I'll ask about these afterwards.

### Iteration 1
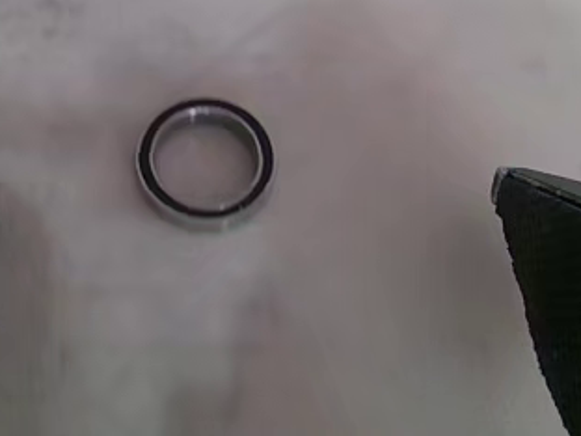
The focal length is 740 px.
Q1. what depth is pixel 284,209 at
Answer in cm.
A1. roughly 10.8 cm


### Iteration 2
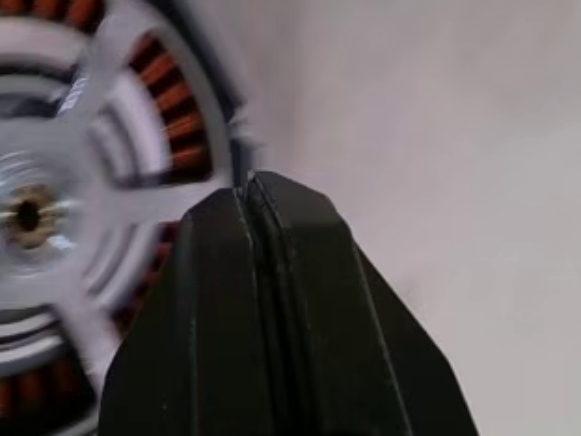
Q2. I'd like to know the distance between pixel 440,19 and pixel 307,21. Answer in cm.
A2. roughly 4.2 cm

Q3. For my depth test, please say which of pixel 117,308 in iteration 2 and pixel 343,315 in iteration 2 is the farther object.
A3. pixel 117,308 in iteration 2

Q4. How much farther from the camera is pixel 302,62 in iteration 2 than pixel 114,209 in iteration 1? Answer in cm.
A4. 5.4 cm

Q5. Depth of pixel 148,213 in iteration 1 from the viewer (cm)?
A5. roughly 10.4 cm

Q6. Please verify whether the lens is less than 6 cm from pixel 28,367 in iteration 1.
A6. no

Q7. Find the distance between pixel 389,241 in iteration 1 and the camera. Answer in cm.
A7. roughly 10.8 cm

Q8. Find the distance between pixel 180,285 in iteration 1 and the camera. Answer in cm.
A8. roughly 10.2 cm

